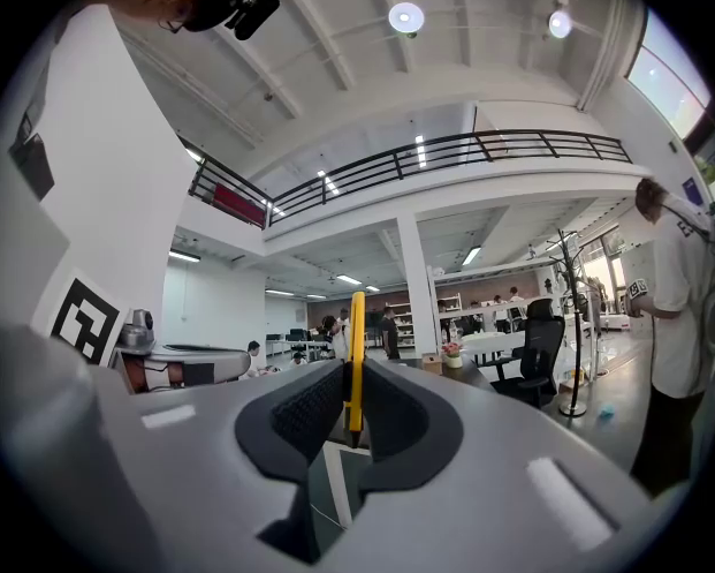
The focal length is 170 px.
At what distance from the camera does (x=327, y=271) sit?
4.391 m

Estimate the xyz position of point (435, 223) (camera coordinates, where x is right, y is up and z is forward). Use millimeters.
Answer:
(1224, 981, 2472)

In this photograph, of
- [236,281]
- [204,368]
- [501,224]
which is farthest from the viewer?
[236,281]

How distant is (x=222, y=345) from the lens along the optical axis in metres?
2.871

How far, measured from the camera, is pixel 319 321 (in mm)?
5267

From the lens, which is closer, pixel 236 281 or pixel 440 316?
pixel 440 316

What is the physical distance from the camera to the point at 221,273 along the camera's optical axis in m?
3.027

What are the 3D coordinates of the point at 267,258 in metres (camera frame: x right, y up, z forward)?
(-1.551, 0.470, 2.769)

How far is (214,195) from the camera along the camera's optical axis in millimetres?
2057

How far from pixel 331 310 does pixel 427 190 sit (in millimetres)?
4204

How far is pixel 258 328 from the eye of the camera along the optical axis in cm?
378.9

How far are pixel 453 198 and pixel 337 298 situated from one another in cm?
405.2

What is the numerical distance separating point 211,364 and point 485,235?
3594 millimetres

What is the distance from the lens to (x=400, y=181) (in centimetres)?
182.7

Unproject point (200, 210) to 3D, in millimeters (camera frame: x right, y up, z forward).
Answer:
(-2143, 1019, 1753)

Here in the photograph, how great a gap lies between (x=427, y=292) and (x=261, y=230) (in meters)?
2.946

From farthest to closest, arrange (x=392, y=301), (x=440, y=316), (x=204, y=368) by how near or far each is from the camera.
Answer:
(x=392, y=301)
(x=440, y=316)
(x=204, y=368)

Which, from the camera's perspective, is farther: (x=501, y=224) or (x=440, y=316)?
(x=501, y=224)

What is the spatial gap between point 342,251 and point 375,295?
7.349ft

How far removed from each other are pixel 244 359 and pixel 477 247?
358.0cm

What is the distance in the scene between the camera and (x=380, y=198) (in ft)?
6.297

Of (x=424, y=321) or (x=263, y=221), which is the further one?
(x=263, y=221)

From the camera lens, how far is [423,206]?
1.780m
